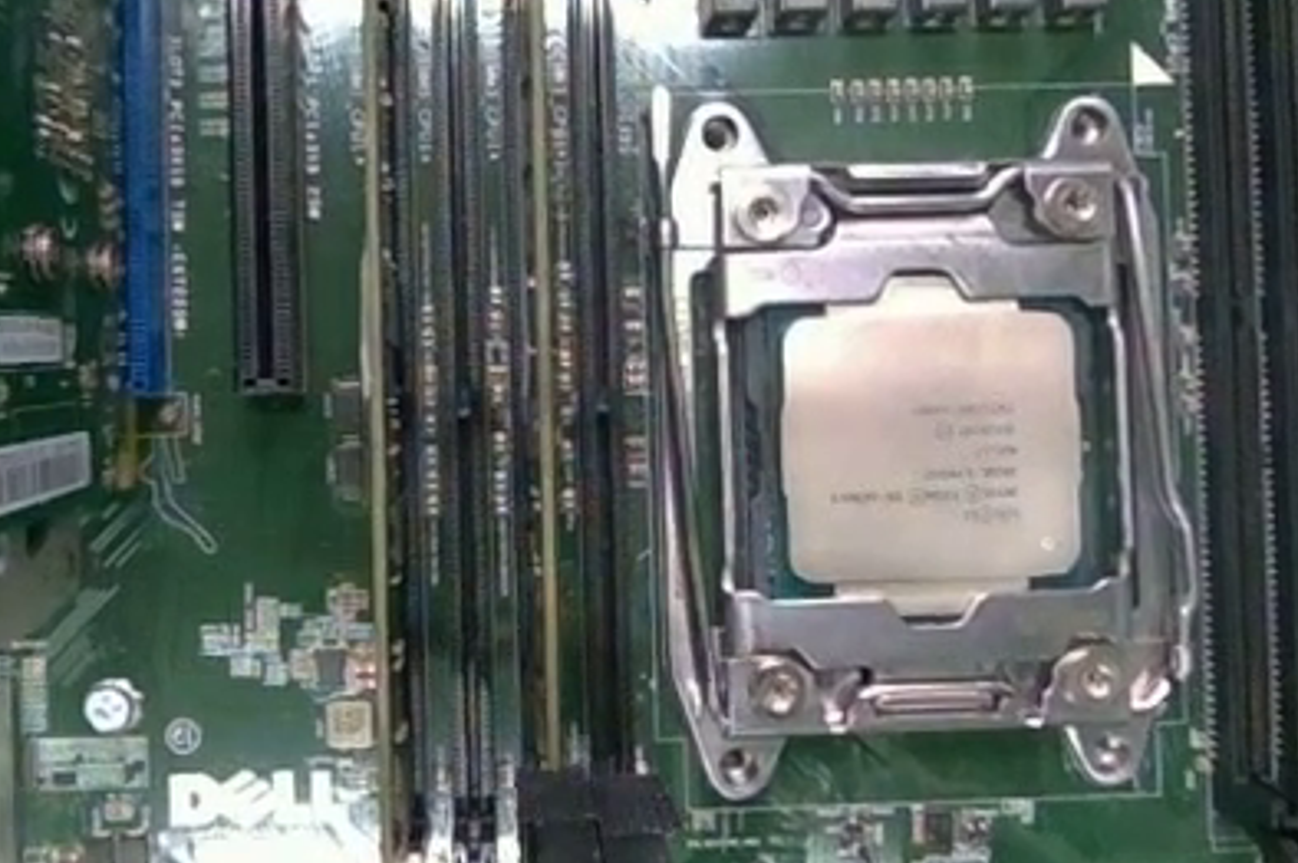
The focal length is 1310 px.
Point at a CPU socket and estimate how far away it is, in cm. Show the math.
Location: (914, 354)
Edge pixels: (913, 164), (931, 731)
Apparent size = √((931 - 913)² + (731 - 164)²) = 567 px
Real size ≈ 8.3 cm
Depth = focal length × real size / apparent size = 1310 × 8.3 / 567 = 19.2 cm
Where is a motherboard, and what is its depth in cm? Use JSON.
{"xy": [340, 182], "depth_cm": 19.7}
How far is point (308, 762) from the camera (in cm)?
19.5
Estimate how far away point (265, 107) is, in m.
0.193
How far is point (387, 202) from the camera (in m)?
0.193
